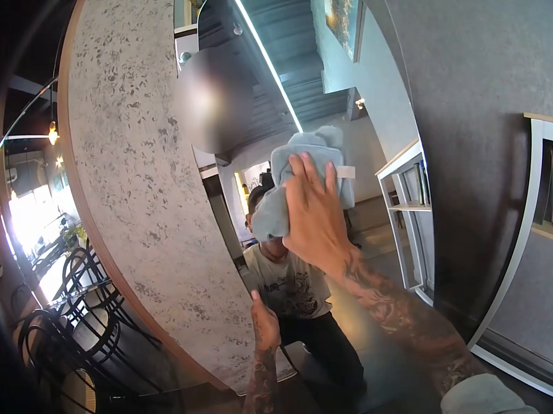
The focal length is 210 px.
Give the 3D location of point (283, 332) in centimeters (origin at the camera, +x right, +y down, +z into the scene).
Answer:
(1.6, 64.3, 95.2)

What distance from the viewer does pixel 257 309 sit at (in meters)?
0.381

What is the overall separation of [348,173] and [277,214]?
0.131 m

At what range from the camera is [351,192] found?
1.110 feet

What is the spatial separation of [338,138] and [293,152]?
7.8 centimetres

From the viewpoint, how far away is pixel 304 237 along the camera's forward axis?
0.937ft

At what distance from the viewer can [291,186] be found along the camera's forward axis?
0.300 m

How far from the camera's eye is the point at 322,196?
0.309 metres

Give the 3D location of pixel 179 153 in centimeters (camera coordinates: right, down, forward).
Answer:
(-22.3, -11.7, 43.2)

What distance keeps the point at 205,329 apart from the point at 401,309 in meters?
0.571

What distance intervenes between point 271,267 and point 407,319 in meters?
0.611

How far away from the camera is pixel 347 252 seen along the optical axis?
0.281 meters

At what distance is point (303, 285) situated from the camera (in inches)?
31.40

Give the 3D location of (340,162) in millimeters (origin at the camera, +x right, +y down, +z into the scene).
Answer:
(100, -72, 321)

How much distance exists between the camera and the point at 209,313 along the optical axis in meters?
0.552

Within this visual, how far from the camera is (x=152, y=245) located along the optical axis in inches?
17.81

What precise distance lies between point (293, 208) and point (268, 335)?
26.3cm
